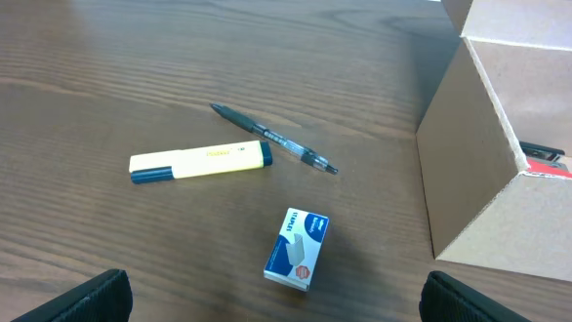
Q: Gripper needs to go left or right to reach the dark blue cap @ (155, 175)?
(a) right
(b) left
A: b
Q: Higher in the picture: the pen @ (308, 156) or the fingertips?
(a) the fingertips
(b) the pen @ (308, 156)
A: b
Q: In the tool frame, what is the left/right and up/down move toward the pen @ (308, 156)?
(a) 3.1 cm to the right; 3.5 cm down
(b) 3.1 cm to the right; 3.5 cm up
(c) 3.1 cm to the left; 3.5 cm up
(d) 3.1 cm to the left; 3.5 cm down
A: a
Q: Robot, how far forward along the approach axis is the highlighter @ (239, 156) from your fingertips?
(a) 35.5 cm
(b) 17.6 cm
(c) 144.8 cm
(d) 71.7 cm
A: b
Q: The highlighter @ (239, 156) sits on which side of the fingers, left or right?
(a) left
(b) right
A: a
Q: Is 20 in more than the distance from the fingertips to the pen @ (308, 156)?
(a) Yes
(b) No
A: a
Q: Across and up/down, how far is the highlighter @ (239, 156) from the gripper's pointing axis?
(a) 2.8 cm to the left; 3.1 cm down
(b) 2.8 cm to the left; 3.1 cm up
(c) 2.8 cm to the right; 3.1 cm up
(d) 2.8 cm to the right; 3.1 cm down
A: a
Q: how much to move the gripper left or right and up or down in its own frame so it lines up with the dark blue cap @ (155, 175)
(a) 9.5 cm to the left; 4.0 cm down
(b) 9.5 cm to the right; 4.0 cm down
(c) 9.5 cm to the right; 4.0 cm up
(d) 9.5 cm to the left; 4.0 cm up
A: a
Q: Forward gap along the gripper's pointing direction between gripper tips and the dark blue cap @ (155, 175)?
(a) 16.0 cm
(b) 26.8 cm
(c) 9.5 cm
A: a
